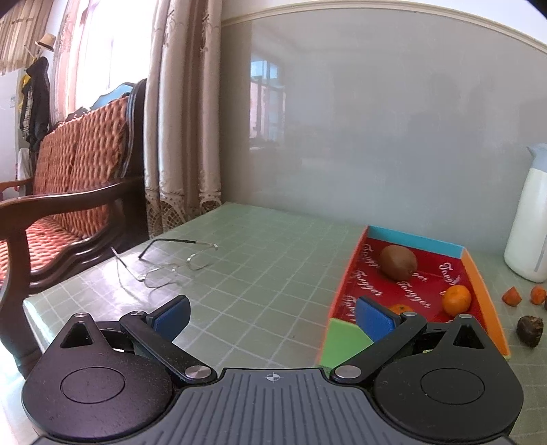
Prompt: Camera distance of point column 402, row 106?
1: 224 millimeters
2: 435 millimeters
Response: 2

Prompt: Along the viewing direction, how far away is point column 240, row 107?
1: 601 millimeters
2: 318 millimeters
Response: 1

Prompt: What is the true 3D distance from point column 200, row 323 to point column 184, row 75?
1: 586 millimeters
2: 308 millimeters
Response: 1

